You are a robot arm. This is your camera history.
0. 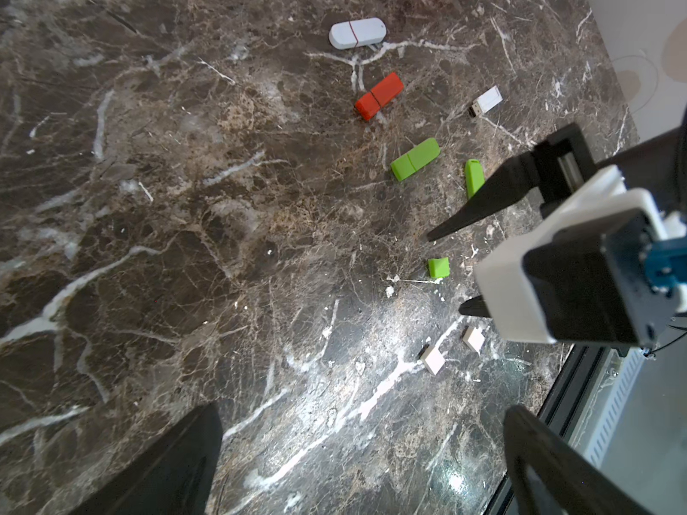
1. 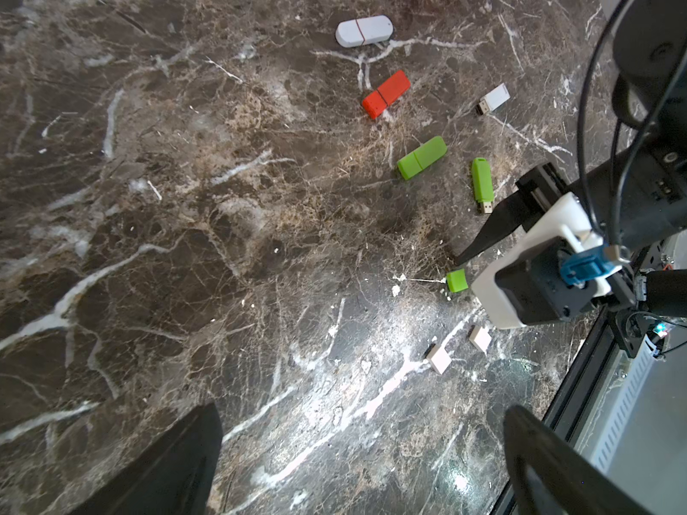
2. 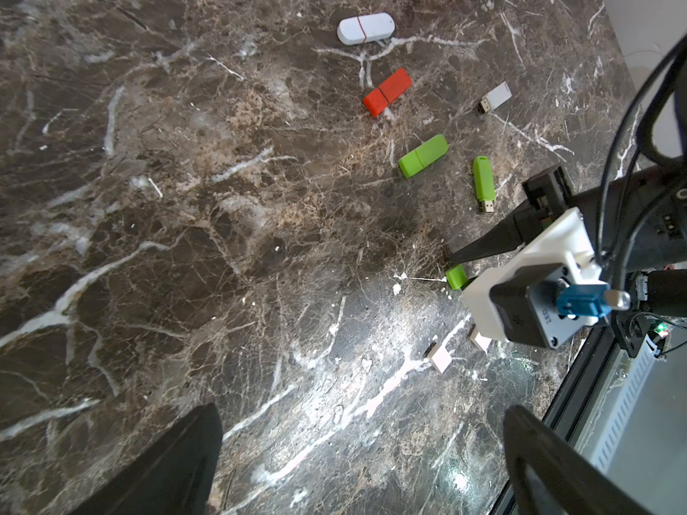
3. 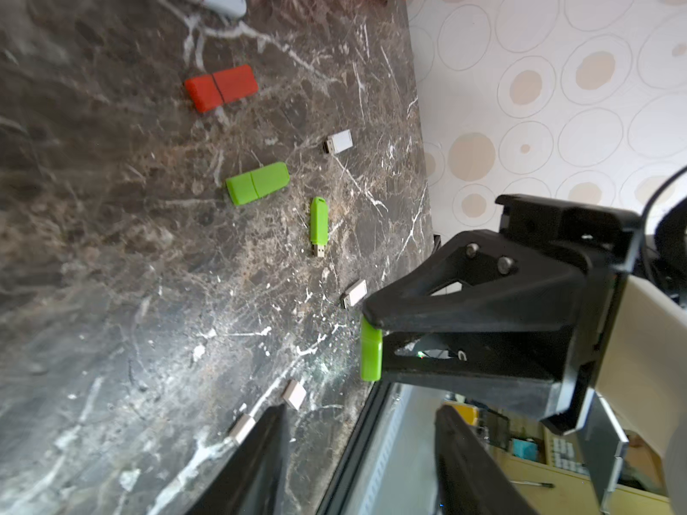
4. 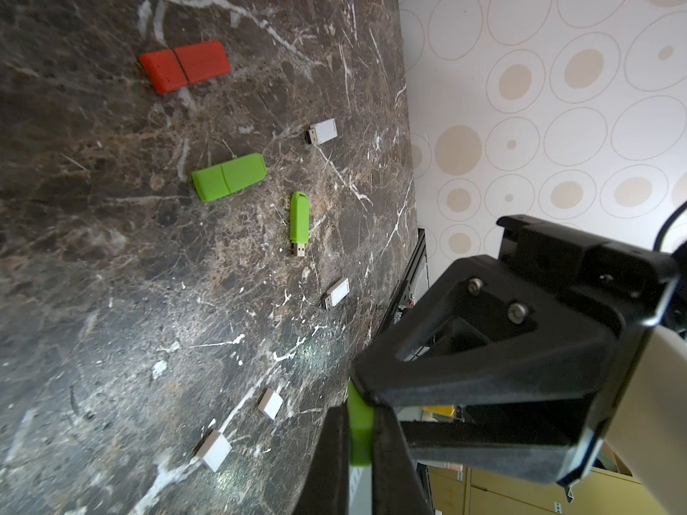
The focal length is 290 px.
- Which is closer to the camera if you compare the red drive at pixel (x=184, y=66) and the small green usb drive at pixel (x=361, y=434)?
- The small green usb drive
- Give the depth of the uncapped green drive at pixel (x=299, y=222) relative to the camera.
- 266mm
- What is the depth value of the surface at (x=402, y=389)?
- 89mm
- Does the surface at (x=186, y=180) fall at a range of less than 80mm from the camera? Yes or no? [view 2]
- No
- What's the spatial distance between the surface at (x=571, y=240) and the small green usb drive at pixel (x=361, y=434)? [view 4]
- 100mm
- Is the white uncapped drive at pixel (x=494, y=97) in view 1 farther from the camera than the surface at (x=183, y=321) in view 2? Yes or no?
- Yes
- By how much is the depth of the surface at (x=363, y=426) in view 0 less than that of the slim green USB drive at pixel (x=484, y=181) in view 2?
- 65mm
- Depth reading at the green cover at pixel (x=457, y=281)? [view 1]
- 267mm
